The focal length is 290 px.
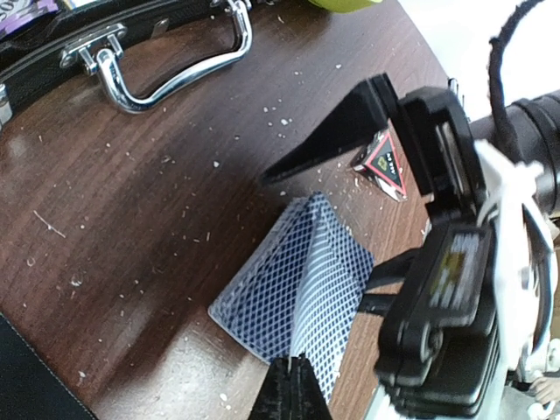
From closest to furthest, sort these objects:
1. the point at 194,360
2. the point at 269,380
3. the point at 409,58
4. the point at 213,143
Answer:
1. the point at 269,380
2. the point at 194,360
3. the point at 213,143
4. the point at 409,58

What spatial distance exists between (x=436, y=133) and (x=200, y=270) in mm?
124

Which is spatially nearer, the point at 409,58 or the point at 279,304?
the point at 279,304

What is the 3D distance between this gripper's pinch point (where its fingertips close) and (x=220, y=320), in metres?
0.051

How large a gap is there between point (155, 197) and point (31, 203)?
5.9 centimetres

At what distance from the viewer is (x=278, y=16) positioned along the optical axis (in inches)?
8.06

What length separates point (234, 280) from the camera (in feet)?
0.465

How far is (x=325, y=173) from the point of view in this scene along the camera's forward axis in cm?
20.3

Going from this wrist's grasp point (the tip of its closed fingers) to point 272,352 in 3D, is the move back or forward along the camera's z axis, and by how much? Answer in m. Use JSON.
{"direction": "forward", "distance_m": 0.034}

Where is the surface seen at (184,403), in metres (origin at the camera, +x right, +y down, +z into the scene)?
(-0.050, 0.090, 0.117)

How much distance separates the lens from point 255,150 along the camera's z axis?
0.554 feet

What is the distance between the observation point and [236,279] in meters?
0.142

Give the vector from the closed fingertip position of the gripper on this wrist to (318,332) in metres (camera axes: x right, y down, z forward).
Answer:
(0.013, 0.002, 0.038)

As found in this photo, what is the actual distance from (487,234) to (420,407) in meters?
0.046

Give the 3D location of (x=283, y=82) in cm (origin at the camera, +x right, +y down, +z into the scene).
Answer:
(-0.4, -9.6, 19.3)

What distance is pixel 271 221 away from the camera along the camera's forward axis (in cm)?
16.8

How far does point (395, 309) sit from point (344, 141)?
7.3cm

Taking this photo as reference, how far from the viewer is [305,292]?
13.6 cm

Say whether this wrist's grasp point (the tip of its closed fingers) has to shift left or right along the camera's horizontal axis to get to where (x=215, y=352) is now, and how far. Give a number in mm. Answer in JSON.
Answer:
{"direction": "left", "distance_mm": 37}

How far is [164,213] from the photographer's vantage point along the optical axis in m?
0.131

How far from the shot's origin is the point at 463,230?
0.070 metres

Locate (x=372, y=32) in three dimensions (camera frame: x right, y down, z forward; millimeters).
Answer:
(104, -231, 307)

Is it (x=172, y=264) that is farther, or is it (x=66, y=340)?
(x=172, y=264)

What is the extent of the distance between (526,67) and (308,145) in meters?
0.576

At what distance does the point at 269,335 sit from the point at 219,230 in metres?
0.058

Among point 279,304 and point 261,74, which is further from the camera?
point 261,74

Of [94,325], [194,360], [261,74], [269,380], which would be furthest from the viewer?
[261,74]
